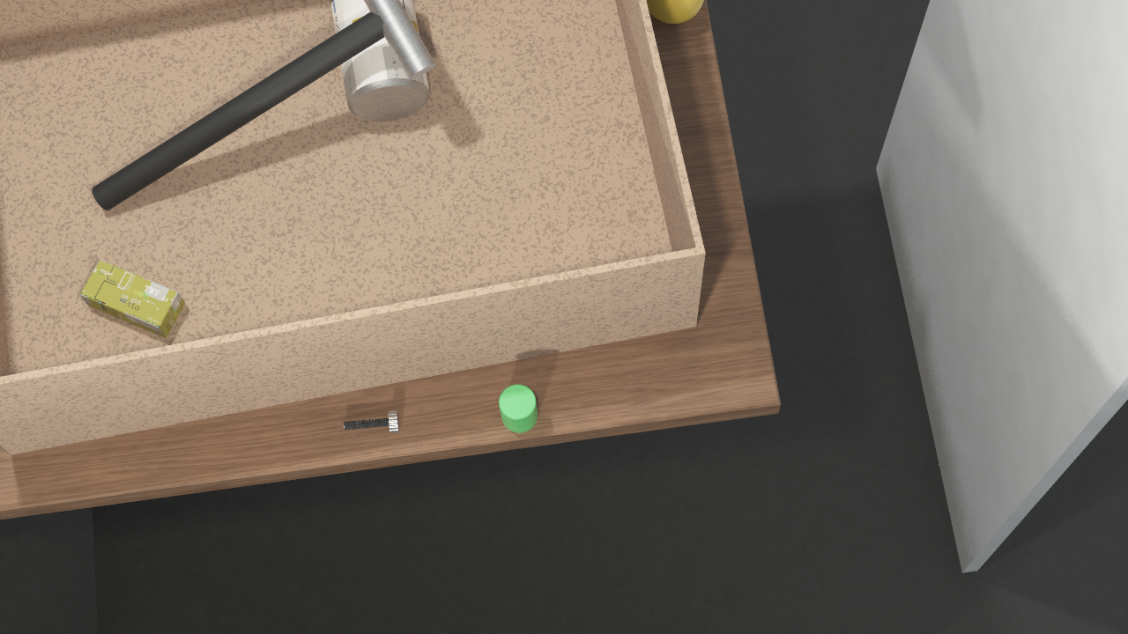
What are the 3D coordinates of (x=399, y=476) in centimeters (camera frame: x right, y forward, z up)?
(-21.7, 242.2, -21.1)

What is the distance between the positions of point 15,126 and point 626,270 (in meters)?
0.615

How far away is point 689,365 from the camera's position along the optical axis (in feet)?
5.199

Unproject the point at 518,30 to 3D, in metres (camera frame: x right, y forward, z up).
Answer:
(-0.042, 1.698, 0.266)

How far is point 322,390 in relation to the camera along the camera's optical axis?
5.146 ft

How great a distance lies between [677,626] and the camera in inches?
92.33

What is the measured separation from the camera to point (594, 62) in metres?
1.685

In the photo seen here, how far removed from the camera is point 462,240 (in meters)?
1.627

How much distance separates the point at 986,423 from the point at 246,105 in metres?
0.984

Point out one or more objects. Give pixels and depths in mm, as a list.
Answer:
- box (132, 298): 1585 mm
- bolt (376, 423): 1561 mm

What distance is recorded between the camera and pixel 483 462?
7.960 ft

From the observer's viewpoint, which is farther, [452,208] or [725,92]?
[725,92]

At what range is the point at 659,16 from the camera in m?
1.670

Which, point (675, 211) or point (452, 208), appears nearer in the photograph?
point (675, 211)

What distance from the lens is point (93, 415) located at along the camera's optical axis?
4.983 feet

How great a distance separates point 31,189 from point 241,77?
8.45 inches

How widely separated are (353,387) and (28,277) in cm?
31.3

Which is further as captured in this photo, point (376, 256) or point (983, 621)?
point (983, 621)
